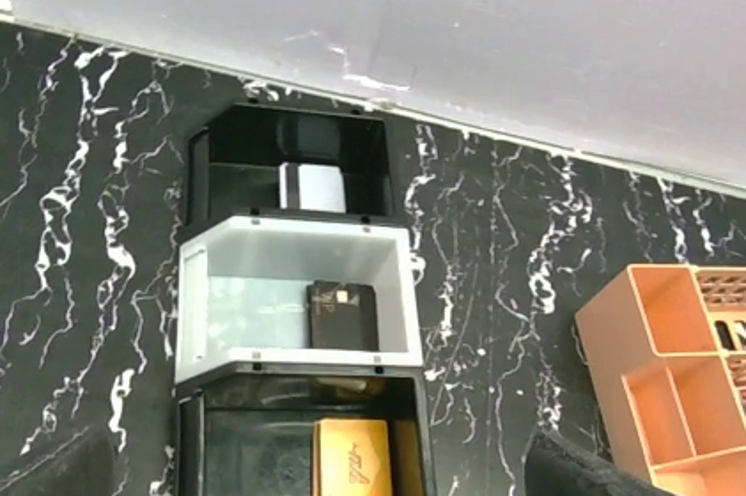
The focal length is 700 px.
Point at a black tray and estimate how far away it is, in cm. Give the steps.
Position in the image: (245, 415)
Endpoints: (176, 456), (430, 447)
Span in pixels = sqrt((430 - 176)^2 + (456 - 447)^2) = 254 px
Actual span ≈ 18.1 cm
Distance = focal length * actual span / span in pixels = 700 * 18.1 / 254 = 49.9 cm
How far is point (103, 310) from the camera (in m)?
0.567
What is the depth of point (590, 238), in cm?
70.3
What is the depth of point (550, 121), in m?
0.740
